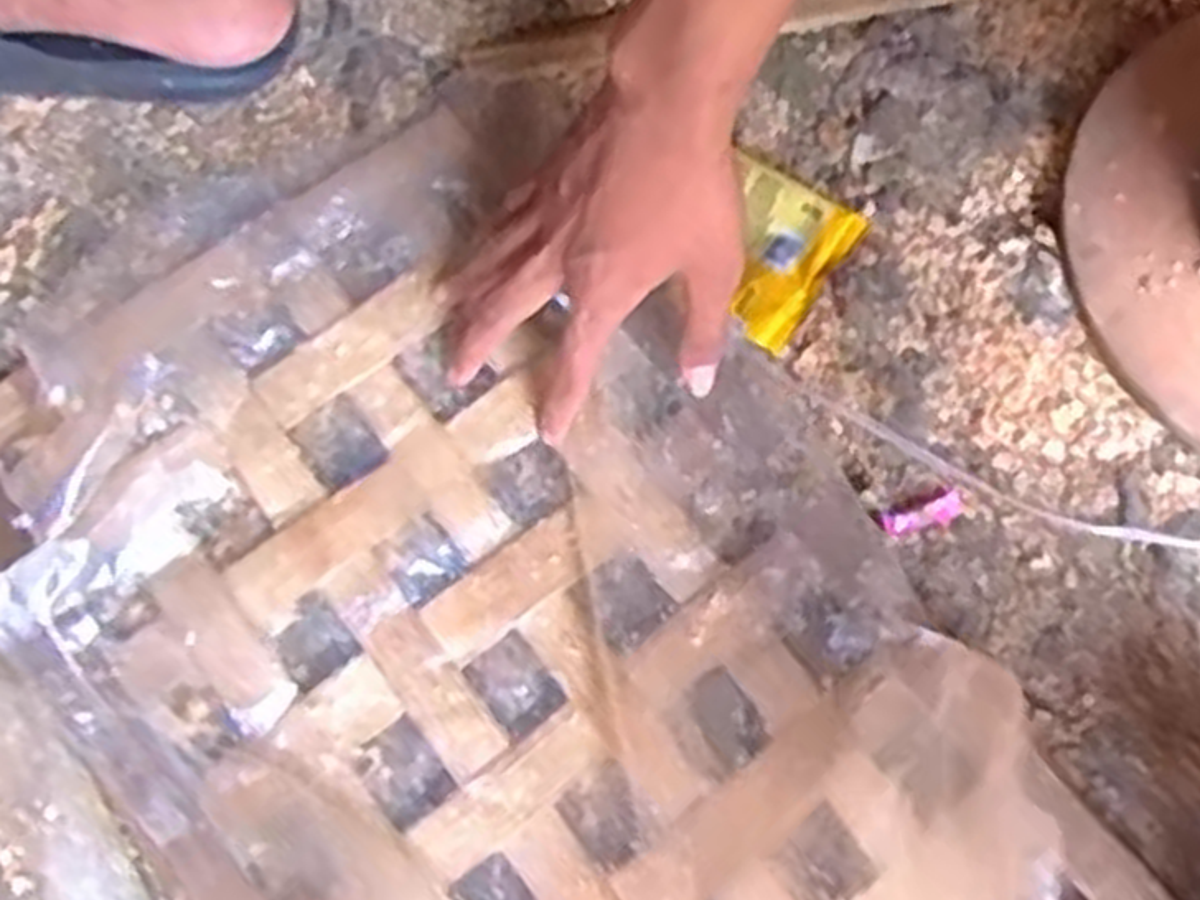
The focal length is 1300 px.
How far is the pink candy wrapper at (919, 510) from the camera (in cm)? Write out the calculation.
Endpoints: (881, 529), (962, 499)
Physical size ≈ 4.2 cm
Size in pixels = sqrt((962 - 881)^2 + (529 - 499)^2) = 86 px
Depth = focal length * physical size / size in pixels = 1300 * 4.2 / 86 = 63.5 cm
